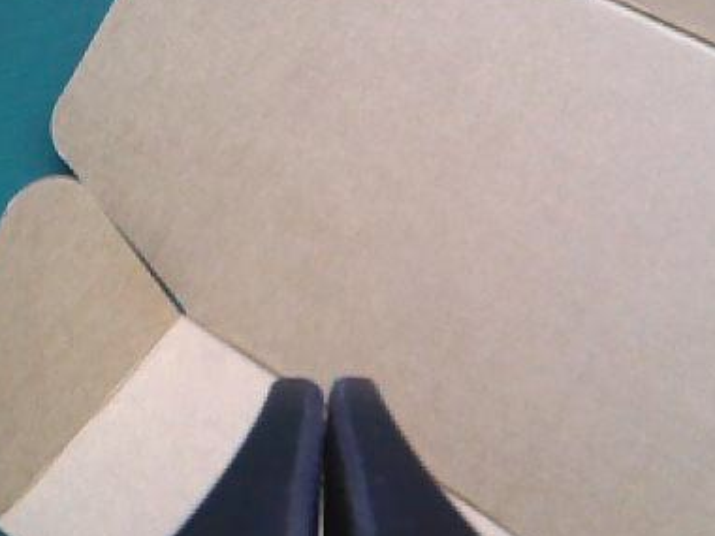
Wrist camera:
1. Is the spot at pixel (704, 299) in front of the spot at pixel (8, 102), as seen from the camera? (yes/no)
yes
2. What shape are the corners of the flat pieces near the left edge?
Their corners are rounded.
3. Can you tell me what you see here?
Flat, tan cardboard-like panels fill most of the view, with a paler section near the lower left. A teal surface shows in the upper left corner, and two dark gripper fingers reach in from the bottom.
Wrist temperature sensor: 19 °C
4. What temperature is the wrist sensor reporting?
The wrist sensor is reporting 19 °C.
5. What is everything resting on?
A plain teal surface
